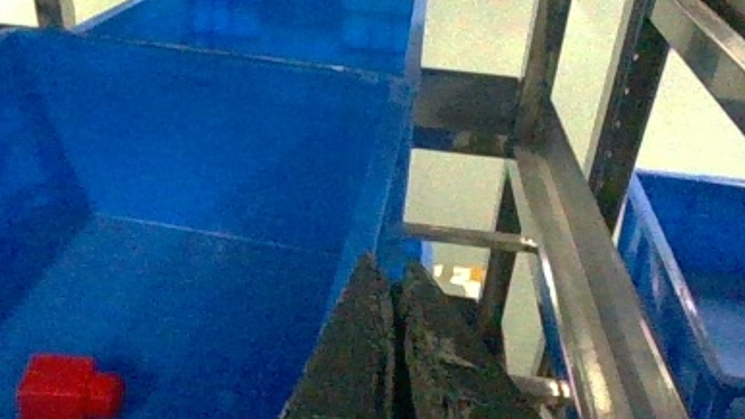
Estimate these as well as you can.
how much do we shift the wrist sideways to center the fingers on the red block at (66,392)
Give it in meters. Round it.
0.16 left
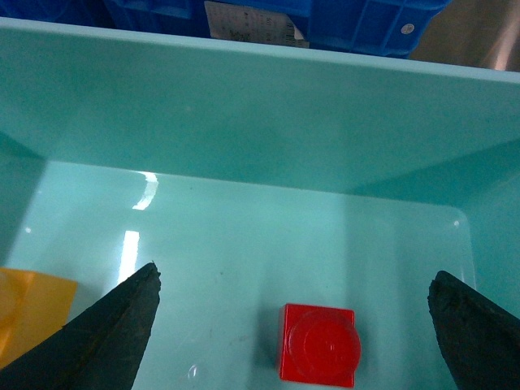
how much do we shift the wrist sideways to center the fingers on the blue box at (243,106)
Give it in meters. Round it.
0.02 left
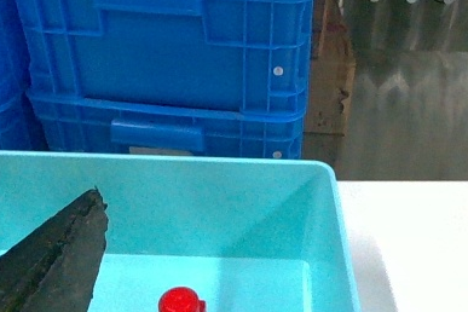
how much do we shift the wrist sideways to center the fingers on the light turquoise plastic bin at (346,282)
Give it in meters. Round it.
0.04 right
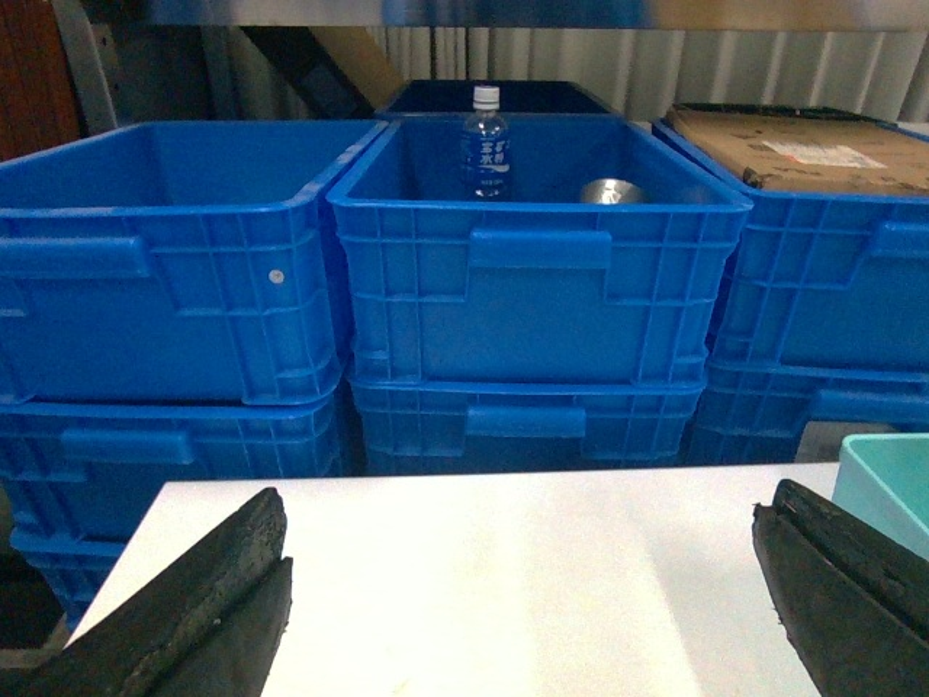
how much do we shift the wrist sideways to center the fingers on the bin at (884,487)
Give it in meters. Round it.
0.22 right
